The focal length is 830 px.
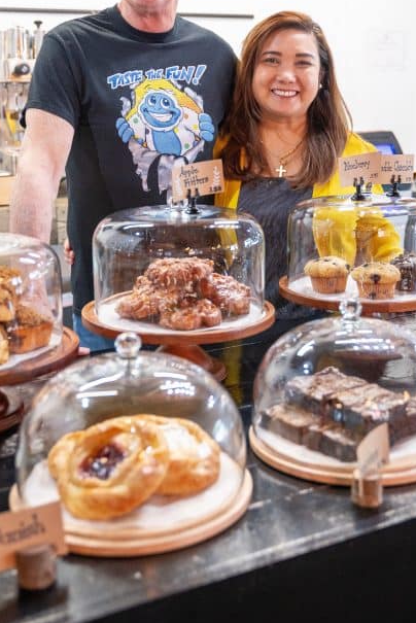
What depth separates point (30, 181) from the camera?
2357mm

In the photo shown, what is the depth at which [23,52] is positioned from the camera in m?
3.68

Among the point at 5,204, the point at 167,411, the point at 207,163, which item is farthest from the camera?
the point at 5,204

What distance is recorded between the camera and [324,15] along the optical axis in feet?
16.1

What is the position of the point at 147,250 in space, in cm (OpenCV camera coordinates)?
(-15, -15, 205)

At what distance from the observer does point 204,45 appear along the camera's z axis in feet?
8.46

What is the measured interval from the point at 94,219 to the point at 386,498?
161 cm

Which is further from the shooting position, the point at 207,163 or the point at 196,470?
the point at 207,163

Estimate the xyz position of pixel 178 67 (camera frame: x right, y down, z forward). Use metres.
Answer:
(-0.09, -0.75, 2.51)

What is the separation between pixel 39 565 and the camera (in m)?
1.07

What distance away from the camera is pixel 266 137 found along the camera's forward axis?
252cm

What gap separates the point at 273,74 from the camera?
7.90 ft

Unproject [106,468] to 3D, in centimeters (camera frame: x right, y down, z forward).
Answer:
(-14, 22, 120)

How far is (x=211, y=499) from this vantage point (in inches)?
48.4

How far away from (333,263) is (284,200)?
0.46 meters

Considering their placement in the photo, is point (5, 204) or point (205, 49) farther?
point (5, 204)

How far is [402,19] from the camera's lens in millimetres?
5133

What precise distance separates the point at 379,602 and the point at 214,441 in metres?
0.33

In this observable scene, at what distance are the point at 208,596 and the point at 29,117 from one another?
1.73 meters

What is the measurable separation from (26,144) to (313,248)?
90 cm

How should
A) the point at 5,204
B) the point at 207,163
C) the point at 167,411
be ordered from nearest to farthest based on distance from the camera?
the point at 167,411, the point at 207,163, the point at 5,204

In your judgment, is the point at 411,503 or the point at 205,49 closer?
the point at 411,503

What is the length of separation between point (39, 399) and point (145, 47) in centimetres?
152
